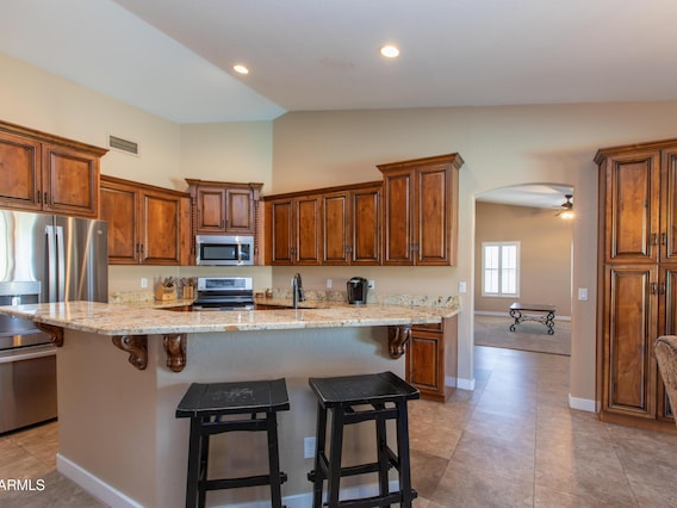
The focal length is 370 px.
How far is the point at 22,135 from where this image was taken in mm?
2974

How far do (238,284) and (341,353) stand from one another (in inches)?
118

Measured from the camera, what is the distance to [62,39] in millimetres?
3158

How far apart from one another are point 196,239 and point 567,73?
419cm

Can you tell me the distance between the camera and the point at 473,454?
2.61 metres

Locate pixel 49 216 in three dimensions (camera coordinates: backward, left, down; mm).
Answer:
(-3066, 2400, -312)

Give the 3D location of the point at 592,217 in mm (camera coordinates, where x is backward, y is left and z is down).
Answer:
(-3446, -2416, -344)

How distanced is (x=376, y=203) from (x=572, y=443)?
9.04ft

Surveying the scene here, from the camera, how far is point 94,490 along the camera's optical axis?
210 cm

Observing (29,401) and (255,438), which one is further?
(29,401)

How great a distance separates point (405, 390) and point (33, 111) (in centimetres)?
421

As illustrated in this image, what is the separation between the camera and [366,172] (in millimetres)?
4489

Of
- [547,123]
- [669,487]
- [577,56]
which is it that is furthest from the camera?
[547,123]

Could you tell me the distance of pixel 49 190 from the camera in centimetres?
315

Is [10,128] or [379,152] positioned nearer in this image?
[10,128]

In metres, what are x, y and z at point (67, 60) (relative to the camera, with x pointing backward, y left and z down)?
(-3.45, 2.53, -1.81)

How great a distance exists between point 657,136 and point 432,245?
217 cm

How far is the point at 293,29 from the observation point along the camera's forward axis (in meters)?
2.62

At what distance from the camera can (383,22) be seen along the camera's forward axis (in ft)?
7.90

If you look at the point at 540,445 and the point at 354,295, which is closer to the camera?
the point at 540,445

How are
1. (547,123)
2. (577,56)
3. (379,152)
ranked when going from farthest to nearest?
(379,152)
(547,123)
(577,56)

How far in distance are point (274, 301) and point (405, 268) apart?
170cm

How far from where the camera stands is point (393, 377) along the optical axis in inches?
73.1
